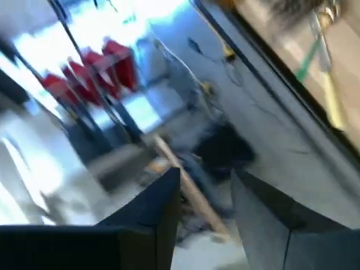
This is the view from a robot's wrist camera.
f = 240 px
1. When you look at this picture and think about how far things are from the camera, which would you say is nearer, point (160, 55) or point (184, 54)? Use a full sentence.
From the camera's viewpoint, the closer of point (160, 55) and point (184, 54) is point (184, 54).
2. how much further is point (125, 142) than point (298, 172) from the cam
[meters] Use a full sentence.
Measured from the camera, point (125, 142) sits behind point (298, 172) by 0.79 m.
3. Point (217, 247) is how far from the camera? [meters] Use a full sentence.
Along the camera's viewing axis, point (217, 247) is 2.70 m out.
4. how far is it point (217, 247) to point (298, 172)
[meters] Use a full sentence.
Point (217, 247) and point (298, 172) sit about 1.33 m from each other.
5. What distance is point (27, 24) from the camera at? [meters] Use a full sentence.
The camera sees point (27, 24) at a depth of 3.19 m.
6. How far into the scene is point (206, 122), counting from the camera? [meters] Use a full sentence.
The z-distance from the camera to point (206, 122) is 2.87 m.
